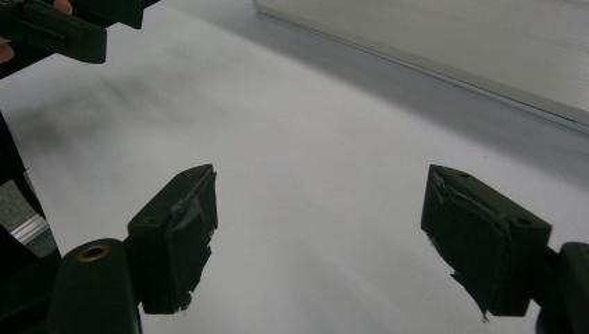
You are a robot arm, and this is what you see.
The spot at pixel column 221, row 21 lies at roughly 367 millimeters from the camera.
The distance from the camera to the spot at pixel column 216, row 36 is 348 millimeters.
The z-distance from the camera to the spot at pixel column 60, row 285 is 55 millimeters.
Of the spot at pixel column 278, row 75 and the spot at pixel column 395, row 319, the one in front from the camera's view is the spot at pixel column 395, row 319.
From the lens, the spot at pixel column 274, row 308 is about 168 millimeters away.
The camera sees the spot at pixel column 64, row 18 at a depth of 176 millimeters.
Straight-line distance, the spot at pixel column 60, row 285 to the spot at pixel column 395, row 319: 148 millimeters.
